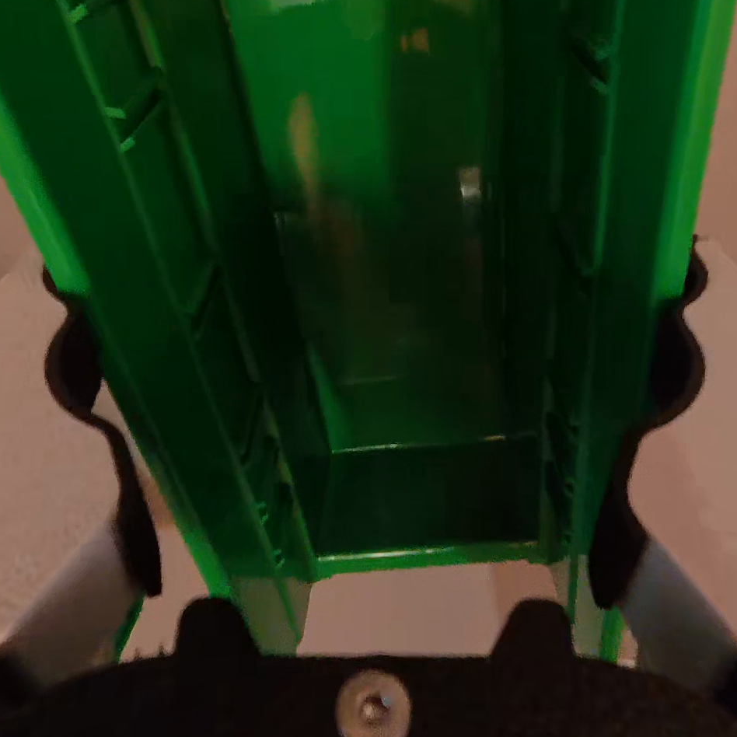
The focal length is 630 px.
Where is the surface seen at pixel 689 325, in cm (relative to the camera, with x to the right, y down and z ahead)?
(5.1, -0.8, 9.7)

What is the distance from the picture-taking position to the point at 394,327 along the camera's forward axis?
0.729 feet

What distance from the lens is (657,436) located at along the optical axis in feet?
0.264

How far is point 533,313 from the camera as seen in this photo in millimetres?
176

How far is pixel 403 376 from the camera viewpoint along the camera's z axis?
236 millimetres

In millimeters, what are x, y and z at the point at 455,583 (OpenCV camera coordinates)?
(48, 112, 360)

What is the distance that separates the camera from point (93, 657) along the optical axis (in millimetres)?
74

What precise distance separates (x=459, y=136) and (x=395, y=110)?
2.1 centimetres

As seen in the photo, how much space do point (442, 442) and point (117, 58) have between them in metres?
0.186

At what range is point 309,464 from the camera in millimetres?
239

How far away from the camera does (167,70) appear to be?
128mm

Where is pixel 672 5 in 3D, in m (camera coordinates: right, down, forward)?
(0.044, -0.053, 0.083)

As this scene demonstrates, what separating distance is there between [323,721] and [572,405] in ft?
0.390

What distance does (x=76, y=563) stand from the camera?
68 millimetres

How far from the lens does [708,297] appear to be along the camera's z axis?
0.339 ft
